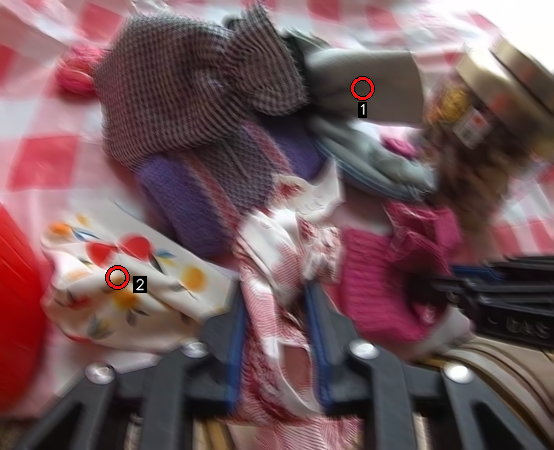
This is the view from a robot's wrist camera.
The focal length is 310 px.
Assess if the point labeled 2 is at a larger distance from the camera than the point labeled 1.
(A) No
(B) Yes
A
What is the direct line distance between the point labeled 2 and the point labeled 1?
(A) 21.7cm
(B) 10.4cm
A
